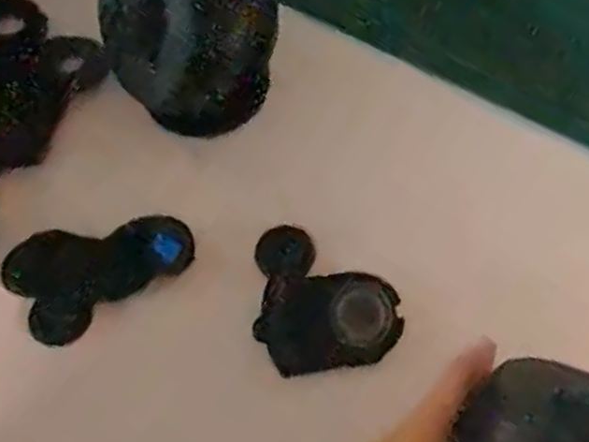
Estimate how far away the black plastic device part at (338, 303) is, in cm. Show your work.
Opposite edges: (291, 225), (291, 378)
True size ≈ 9.4 cm
Apparent size = 378 − 225 = 153 px
Focal length ≈ 670 px
Distance from the camera = focal length × true size ÷ apparent size = 670 × 9.4 ÷ 153 = 41.2 cm
